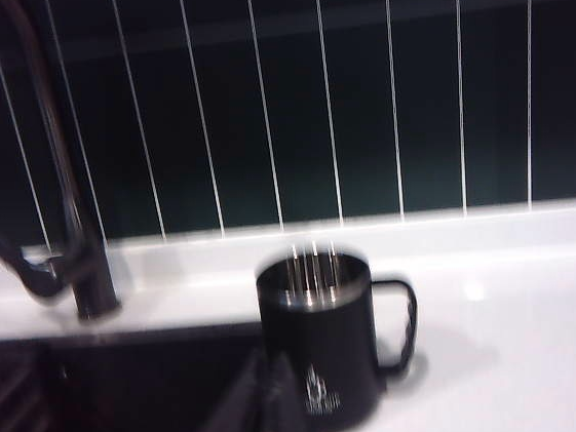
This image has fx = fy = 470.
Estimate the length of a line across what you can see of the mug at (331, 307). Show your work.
True span ≈ 12.2 cm
Endpoints: (299, 255), (382, 390)
Span in the image = √((382 − 299)² + (390 − 255)²) = 158 px
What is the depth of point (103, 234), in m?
0.61
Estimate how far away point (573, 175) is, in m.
0.56
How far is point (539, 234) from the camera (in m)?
0.57
